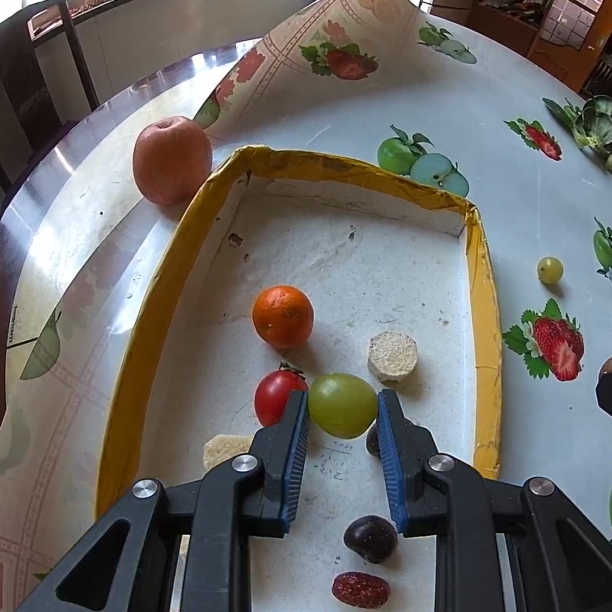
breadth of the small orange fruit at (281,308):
1.3 inches
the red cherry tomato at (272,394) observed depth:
6.3 inches
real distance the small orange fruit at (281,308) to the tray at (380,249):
4.0 inches
